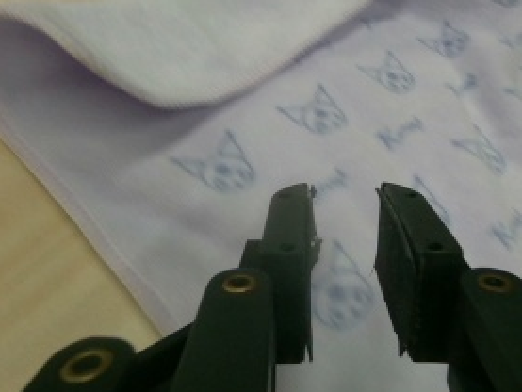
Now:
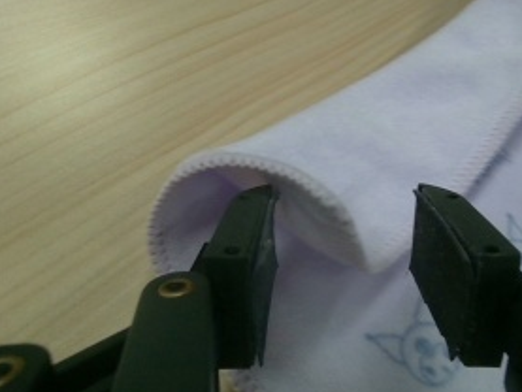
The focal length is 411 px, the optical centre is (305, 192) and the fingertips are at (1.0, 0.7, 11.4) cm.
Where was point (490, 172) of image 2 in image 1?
[309, 54]
